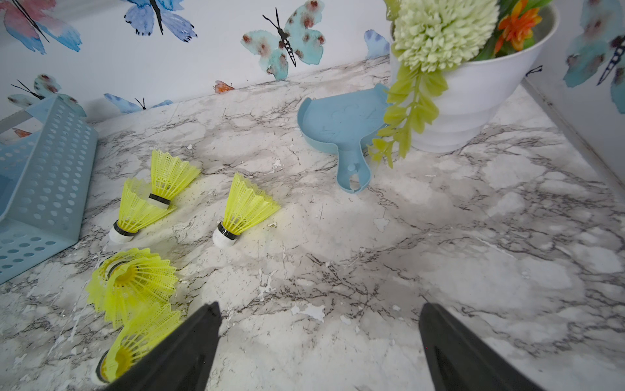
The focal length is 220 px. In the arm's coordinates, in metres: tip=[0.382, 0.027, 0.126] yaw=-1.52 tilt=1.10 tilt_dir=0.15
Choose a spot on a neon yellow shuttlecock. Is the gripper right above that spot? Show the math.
Neon yellow shuttlecock: pixel (133, 281)
Going straight down, the gripper lands at: (341, 342)
Error right in the picture ~ -0.215 m
Error up in the picture ~ 0.050 m
Picture right, in the arm's axes = (cos(yaw), sin(yaw)) = (cos(-1.52), sin(-1.52)) = (0.051, -0.999)
Picture up, in the arm's axes = (-sin(yaw), cos(yaw)) = (0.999, 0.051)
Move = error right * picture right + error up * picture up = -0.215 * (0.051, -0.999) + 0.050 * (0.999, 0.051) = (0.039, 0.217) m
Target = tip + move = (0.382, 0.027) + (0.039, 0.217) = (0.421, 0.244) m
Distance to move = sqrt(0.039**2 + 0.217**2) = 0.220 m
Lined up (within 0.02 m)? 0.220 >= 0.02, so no
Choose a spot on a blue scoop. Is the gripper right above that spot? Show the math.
Blue scoop: pixel (341, 121)
Going straight down, the gripper lands at: (341, 342)
Error right in the picture ~ 0.020 m
Error up in the picture ~ 0.260 m
Picture right, in the arm's axes = (cos(yaw), sin(yaw)) = (cos(-1.52), sin(-1.52)) = (0.051, -0.999)
Picture up, in the arm's axes = (-sin(yaw), cos(yaw)) = (0.999, 0.051)
Move = error right * picture right + error up * picture up = 0.020 * (0.051, -0.999) + 0.260 * (0.999, 0.051) = (0.261, -0.007) m
Target = tip + move = (0.382, 0.027) + (0.261, -0.007) = (0.643, 0.020) m
Distance to move = sqrt(0.261**2 + (-0.007)**2) = 0.261 m
Lined up (within 0.02 m)? 0.261 >= 0.02, so no
